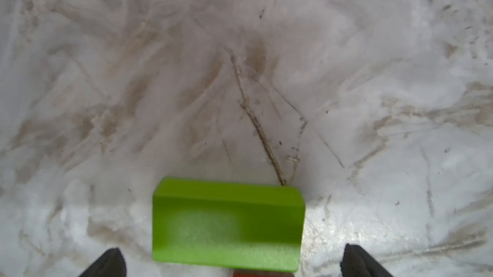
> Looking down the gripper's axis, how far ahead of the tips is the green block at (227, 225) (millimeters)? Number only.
12
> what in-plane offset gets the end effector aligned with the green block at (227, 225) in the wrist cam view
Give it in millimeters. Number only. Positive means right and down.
-2, -6
